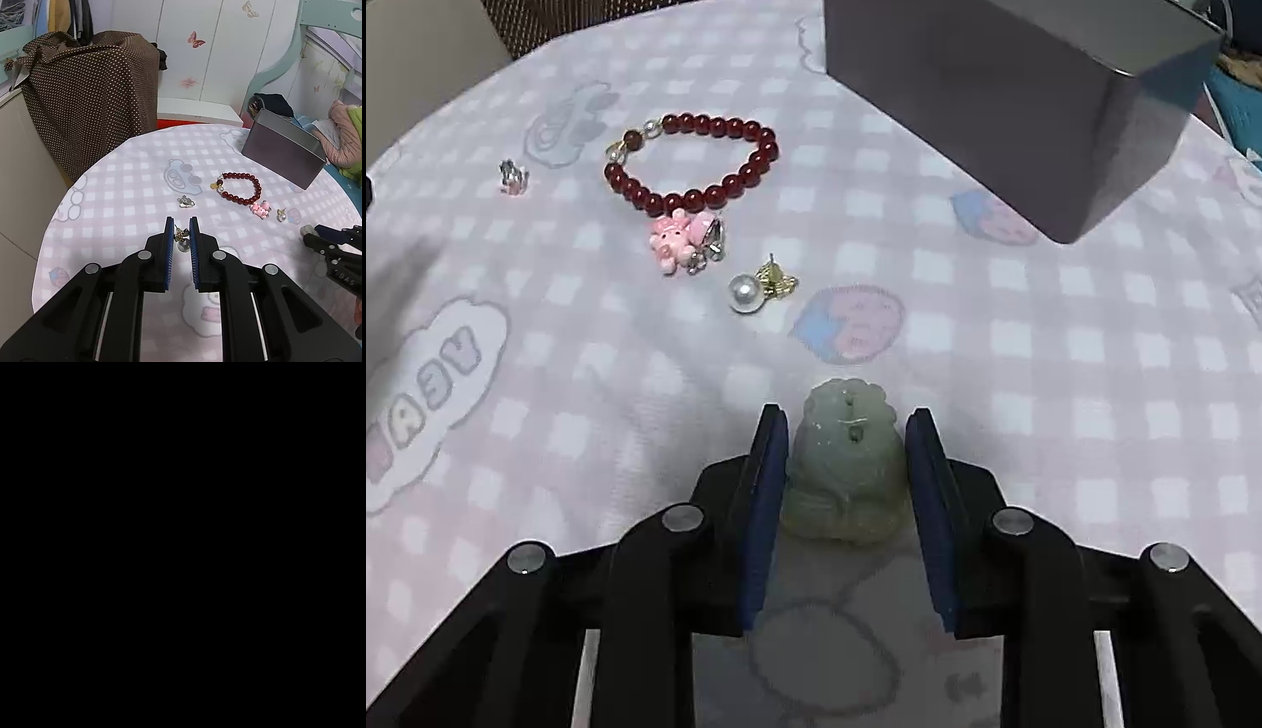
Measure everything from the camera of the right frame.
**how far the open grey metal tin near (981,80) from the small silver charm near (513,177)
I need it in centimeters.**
They're about 19.8 centimeters apart.

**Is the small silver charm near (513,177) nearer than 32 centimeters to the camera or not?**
Yep

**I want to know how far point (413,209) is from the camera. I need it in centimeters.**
Point (413,209) sits about 19.6 centimeters away.

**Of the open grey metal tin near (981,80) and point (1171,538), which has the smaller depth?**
Point (1171,538), it seems.

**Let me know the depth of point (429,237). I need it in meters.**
Close to 0.185 meters.

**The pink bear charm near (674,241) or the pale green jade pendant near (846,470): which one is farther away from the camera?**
The pink bear charm lies farther out.

